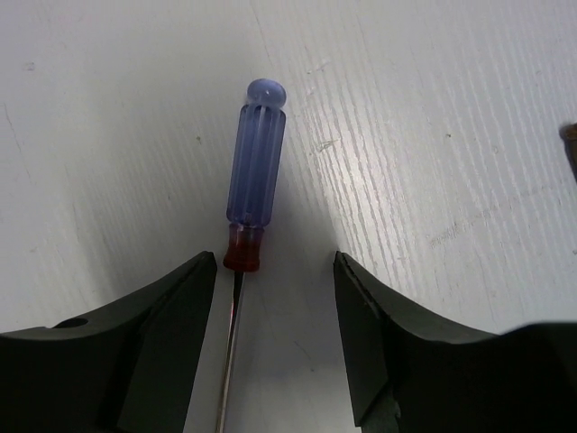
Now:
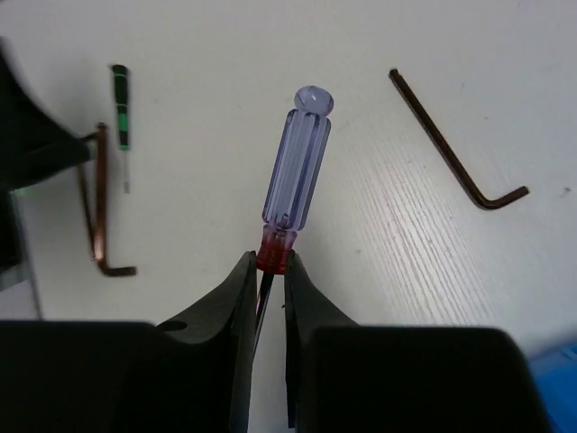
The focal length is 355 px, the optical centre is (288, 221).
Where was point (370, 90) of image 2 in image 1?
[518, 167]
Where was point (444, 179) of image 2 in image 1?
out of view
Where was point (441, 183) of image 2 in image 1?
out of view
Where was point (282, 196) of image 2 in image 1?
moved
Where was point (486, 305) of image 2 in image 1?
out of view
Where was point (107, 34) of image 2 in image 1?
out of view
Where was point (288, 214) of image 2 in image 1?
moved
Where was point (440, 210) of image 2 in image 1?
out of view
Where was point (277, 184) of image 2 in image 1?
moved
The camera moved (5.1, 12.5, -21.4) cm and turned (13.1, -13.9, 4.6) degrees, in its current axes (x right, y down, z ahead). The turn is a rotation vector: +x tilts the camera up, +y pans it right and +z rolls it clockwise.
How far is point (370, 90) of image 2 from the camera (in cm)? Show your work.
In image 1: (518, 167)
Lens distortion: small
Without the rotation = (518, 167) rotated by (-13.1, 13.9, -4.6) degrees = (657, 220)
Parallax in x = 657 - 370 = 287 px
Pixels from centre = 657 - 288 = 369 px
Depth = (focal length * move right - pixels from centre * move ahead) / parallax = (355 * 5.1 - 369 * (-21.4)) / 287 = (1810.5 - (-7896.6)) / 287 = 9707.1 / 287 = 33.8 cm
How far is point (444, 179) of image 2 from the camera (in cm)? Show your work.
In image 1: out of view, so can't triangulate
Depth ~ 31.1 cm
